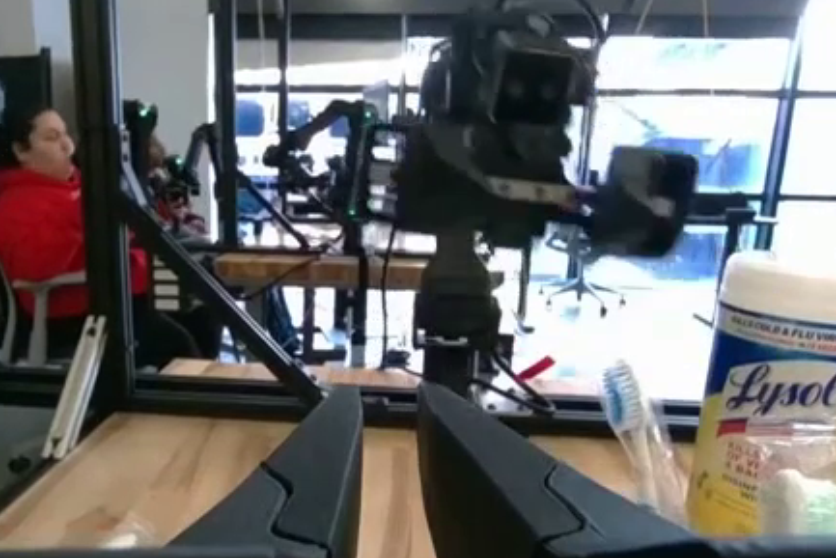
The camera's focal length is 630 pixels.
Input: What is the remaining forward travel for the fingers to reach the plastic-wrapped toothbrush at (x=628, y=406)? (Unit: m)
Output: 0.141m along the approach axis.
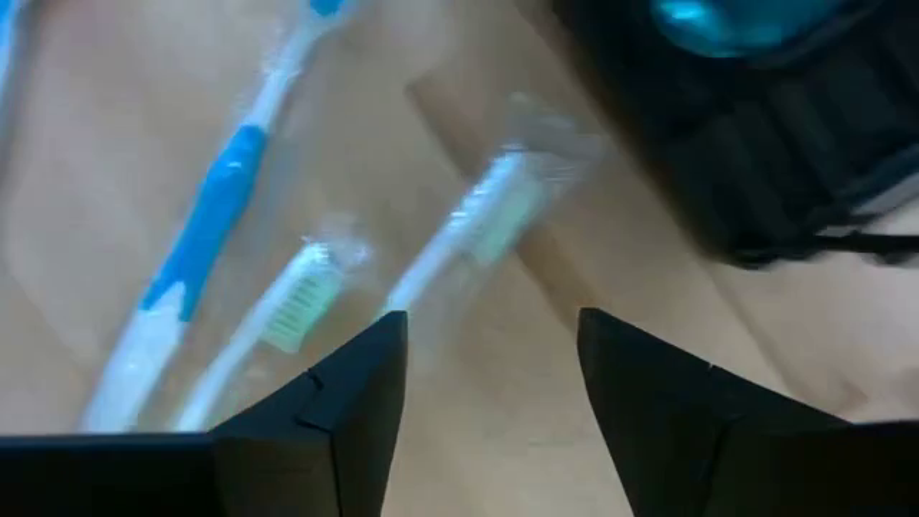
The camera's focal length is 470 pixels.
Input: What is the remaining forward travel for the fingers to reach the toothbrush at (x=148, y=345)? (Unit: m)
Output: 0.025m along the approach axis.
